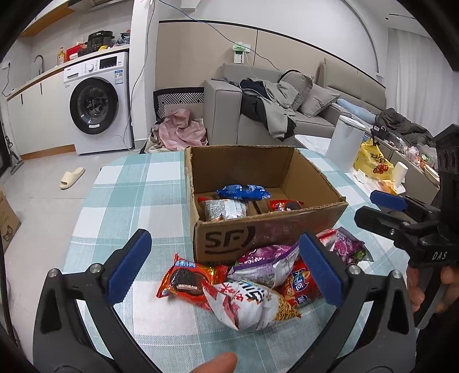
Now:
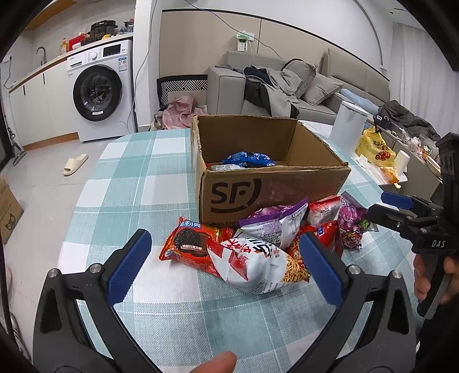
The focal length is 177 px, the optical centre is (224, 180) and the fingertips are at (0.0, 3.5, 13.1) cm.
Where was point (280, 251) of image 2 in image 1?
[272, 295]
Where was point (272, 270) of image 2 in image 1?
[265, 312]
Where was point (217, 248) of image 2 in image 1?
[211, 290]
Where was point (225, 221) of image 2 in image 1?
[220, 260]
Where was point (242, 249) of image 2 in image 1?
[235, 295]
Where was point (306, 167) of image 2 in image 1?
[302, 210]
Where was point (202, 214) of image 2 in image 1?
[197, 255]
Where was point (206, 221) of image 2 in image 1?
[201, 261]
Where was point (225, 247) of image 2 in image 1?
[219, 291]
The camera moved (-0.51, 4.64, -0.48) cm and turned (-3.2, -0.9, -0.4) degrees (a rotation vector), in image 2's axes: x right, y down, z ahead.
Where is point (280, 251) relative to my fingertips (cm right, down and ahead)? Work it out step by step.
Same point in image 1: (272, 295)
Lens distortion: too large to triangulate
Depth ≈ 18.4 cm
Right of the camera ≈ 6.4 cm
Down from the camera ≈ 8.2 cm
From the fingertips = (right, down, depth) − fingertips = (6.4, 8.2, 18.4) − (0.0, 3.5, 13.1) = (6.4, 4.7, 5.3) cm
Between the fingers? no
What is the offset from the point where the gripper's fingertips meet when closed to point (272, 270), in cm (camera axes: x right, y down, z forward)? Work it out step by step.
Same point in image 1: (265, 312)
Lens distortion: too large to triangulate
Depth ≈ 17.4 cm
Right of the camera ≈ 5.4 cm
Down from the camera ≈ 10.1 cm
From the fingertips = (right, down, depth) − fingertips = (5.4, 10.1, 17.4) − (0.0, 3.5, 13.1) = (5.4, 6.6, 4.3) cm
Between the fingers? no
